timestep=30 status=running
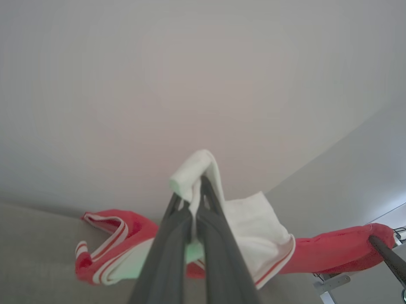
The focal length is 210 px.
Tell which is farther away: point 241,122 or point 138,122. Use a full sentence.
Of point 241,122 and point 138,122, the one with the larger depth is point 241,122.
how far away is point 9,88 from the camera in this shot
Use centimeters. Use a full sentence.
Measured from the camera, point 9,88 is 27.7 cm away.
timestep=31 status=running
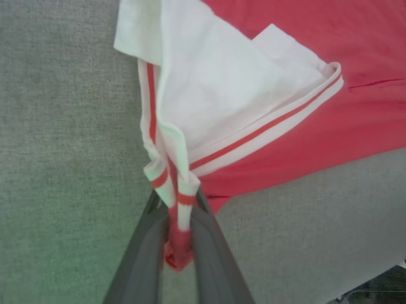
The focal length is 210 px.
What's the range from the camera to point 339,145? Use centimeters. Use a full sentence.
In this image, the depth of point 339,145 is roughly 16.5 cm.
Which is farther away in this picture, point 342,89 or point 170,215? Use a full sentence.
Comparing how far point 342,89 and point 170,215 are from the camera, the farther is point 342,89.
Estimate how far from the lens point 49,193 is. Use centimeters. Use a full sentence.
Relative to the camera, point 49,193 sits at a depth of 9.1 cm.
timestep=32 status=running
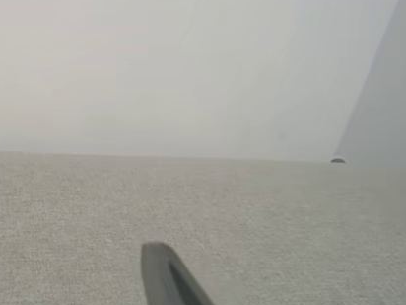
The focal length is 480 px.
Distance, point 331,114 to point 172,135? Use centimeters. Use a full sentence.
As the crow flies, point 331,114 to point 172,135 is 25.3 cm.
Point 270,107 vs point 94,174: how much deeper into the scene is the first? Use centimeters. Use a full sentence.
The depth of point 270,107 minus the depth of point 94,174 comes out to 37.3 cm.
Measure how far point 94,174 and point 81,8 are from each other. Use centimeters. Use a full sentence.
distance from point 94,174 to point 81,8 is roughly 29.2 cm
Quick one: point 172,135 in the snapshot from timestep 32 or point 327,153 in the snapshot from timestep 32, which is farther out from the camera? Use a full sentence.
Between point 327,153 in the snapshot from timestep 32 and point 172,135 in the snapshot from timestep 32, the object deeper in the scene is point 327,153 in the snapshot from timestep 32.
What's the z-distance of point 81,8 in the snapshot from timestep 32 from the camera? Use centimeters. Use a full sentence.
Point 81,8 in the snapshot from timestep 32 appears at a camera distance of 62.2 cm.
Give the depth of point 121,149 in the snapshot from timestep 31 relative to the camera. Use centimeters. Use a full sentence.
From where the picture was taken, point 121,149 in the snapshot from timestep 31 is about 10.5 cm away.
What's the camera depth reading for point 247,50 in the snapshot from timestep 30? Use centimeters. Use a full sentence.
The picture puts point 247,50 in the snapshot from timestep 30 at a depth of 33.6 cm.
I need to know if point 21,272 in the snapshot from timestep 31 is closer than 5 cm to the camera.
no
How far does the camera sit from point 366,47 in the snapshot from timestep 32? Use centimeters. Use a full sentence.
The depth of point 366,47 in the snapshot from timestep 32 is 81.3 cm.
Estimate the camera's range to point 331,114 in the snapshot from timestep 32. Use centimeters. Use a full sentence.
The camera sees point 331,114 in the snapshot from timestep 32 at a depth of 84.1 cm.
